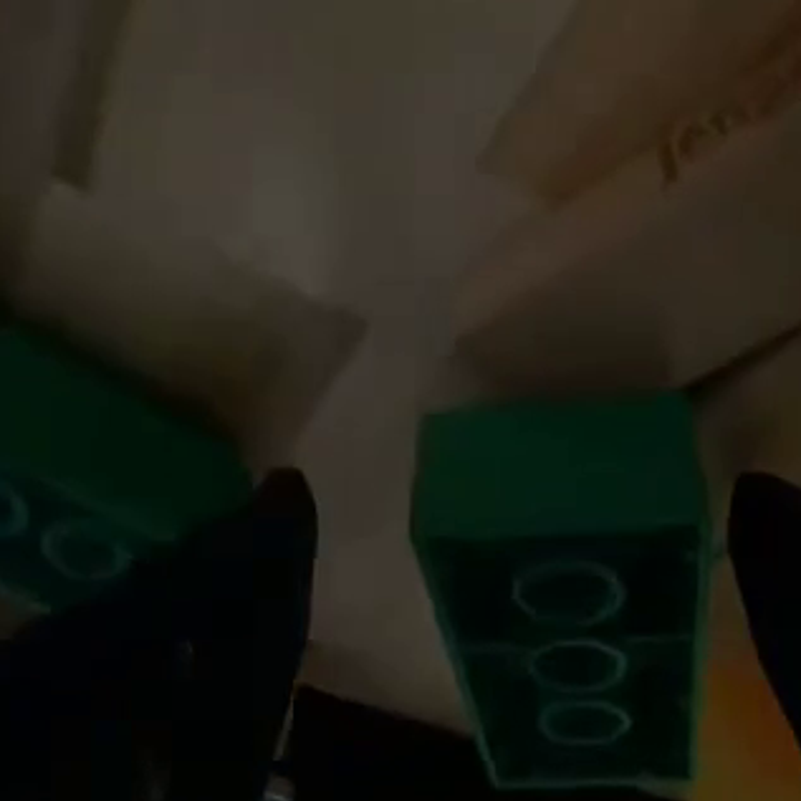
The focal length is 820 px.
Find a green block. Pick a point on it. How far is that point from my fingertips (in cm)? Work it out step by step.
Where the fingertips would meet: at (536, 516), depth ≈ 11.0 cm
Green block: at (564, 521), depth ≈ 9.2 cm
Forward = object depth − fingertip depth = 9.2 − 11.0 = -1.8 cm
Right of the fingertips ≈ 0.2 cm
Down from the fingertips ≈ -0.2 cm
Distance = √(forward² + right² + down²) = √((-1.8)² + 0.2² + (-0.2)²) = 1.8 cm
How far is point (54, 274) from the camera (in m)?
0.114
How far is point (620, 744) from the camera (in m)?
0.121
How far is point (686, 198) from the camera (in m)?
0.086
